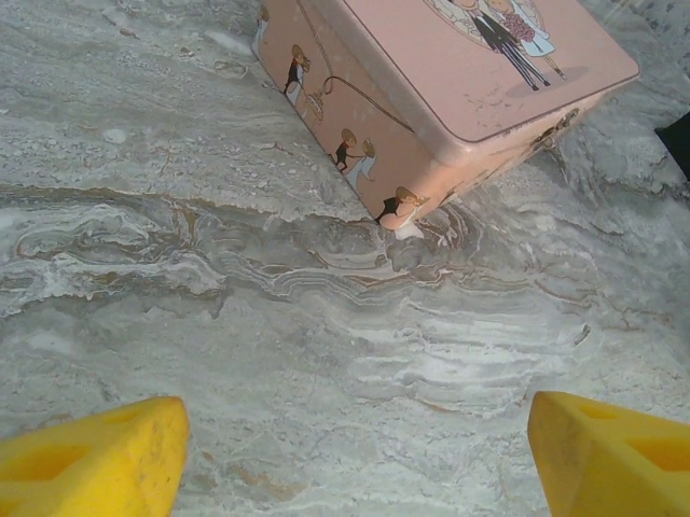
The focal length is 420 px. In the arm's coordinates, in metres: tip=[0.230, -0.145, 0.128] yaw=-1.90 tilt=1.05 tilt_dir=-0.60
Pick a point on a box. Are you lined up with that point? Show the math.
Box: pixel (425, 97)
Spot straight below the gripper: (242, 459)
Error right in the image ≈ 0.050 m
Error up in the image ≈ 0.153 m
Image right, in the arm's axes = (cos(yaw), sin(yaw)) = (cos(-1.90), sin(-1.90)) = (-0.323, -0.946)
Image up, in the arm's axes = (-sin(yaw), cos(yaw)) = (0.946, -0.323)
Move = error right · image right + error up · image up = 0.050 · (-0.323, -0.946) + 0.153 · (0.946, -0.323) = (0.129, -0.097) m
Target = tip + move = (0.230, -0.145) + (0.129, -0.097) = (0.359, -0.242) m
Distance to move = √(0.129² + (-0.097)²) = 0.161 m
Lined up (within 0.02 m)? 0.161 ≥ 0.02, so no
